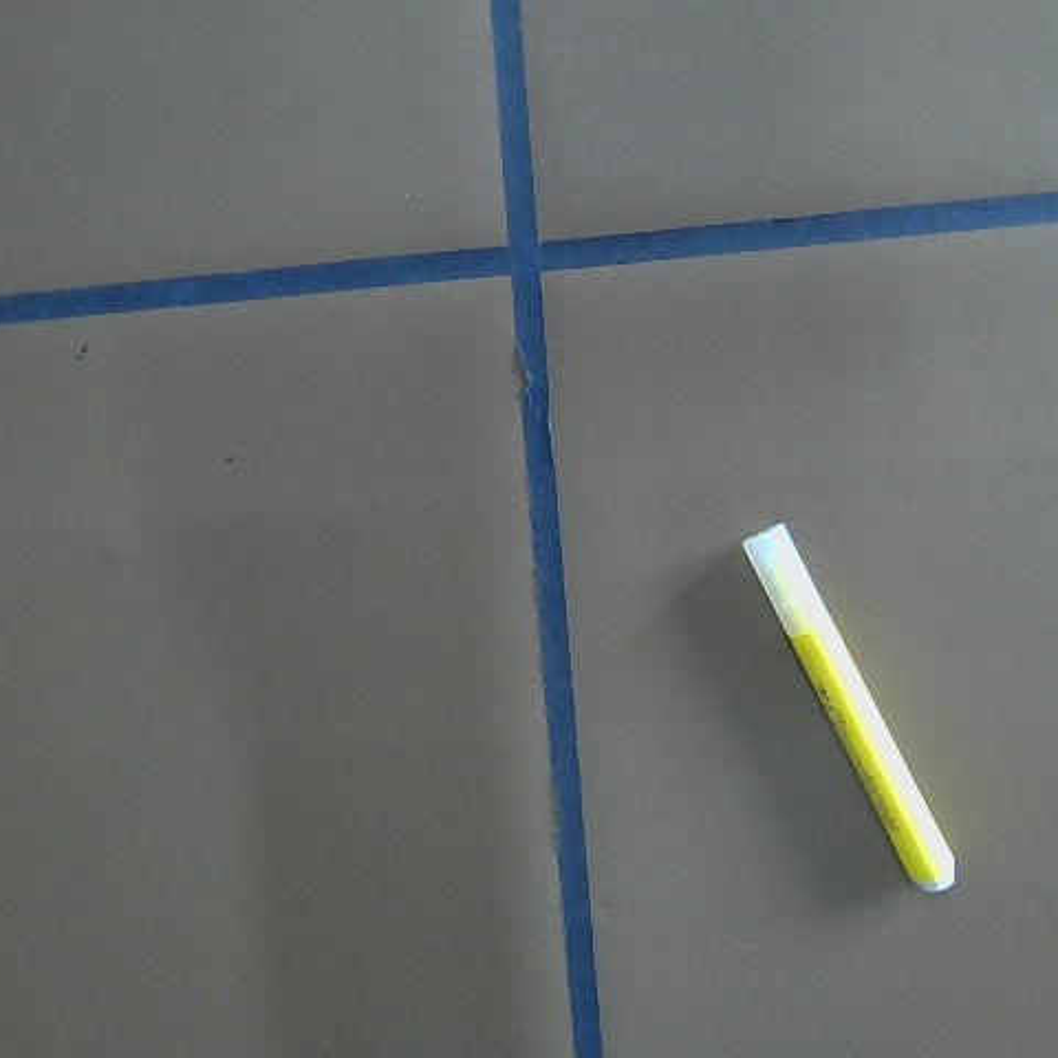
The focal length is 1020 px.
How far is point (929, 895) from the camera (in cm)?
35.0
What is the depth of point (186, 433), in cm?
35.9
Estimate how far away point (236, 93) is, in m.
0.35
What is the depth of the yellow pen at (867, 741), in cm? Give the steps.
Real span ≈ 13.3 cm
Endpoints: (763, 531), (942, 890)
Apparent span = √((942 − 763)² + (890 − 531)²) = 401 px
Distance = focal length × real span ÷ apparent span = 1020 × 13.3 ÷ 401 = 33.8 cm
